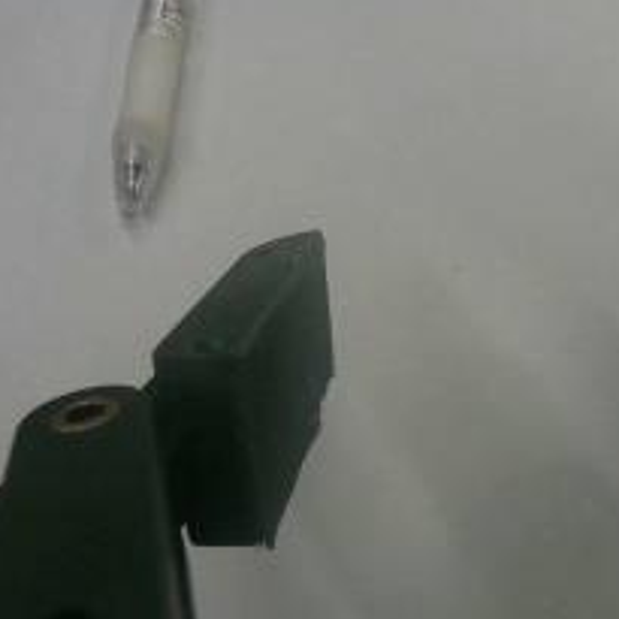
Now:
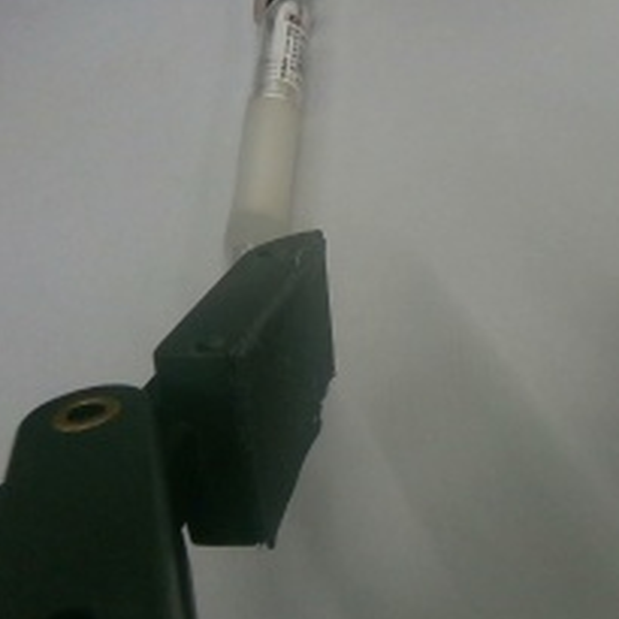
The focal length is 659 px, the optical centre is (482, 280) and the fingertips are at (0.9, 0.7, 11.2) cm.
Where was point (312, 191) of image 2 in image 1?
[194, 142]
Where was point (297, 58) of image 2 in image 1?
[178, 3]
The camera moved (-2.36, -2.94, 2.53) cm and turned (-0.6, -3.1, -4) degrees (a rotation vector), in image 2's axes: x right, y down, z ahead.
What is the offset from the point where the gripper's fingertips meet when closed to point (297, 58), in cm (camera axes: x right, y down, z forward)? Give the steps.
Same point in image 1: (178, 3)
Lens distortion: small
With the camera's turn undone = (178, 3) rotated by (0.6, 3.1, 4) degrees = (239, -18)
Parallax in y = -18 - 58 = -76 px
Pixels from centre = -18 - 280 = -298 px
Depth = (focal length * move down - pixels from centre * move ahead) / parallax = (659 * (-2.94) - (-298) * 2.53) / (-76) = (-1937.46 - (-753.94)) / (-76) = -1183.52 / (-76) = 15.6 cm
Right of the camera = (x - centre x) * depth / focal length = (297 - 482) * 15.6 / 659 = -4.4 cm
Down from the camera = (y - centre y) * depth / focal length = (58 - 280) * 15.6 / 659 = -5.3 cm
Offset = (right, down, depth) - fingertips = (-4.4, -5.3, 15.6) - (0.9, 0.7, 11.2) = (-5.3, -6.0, 4.4) cm
Between the fingers? no
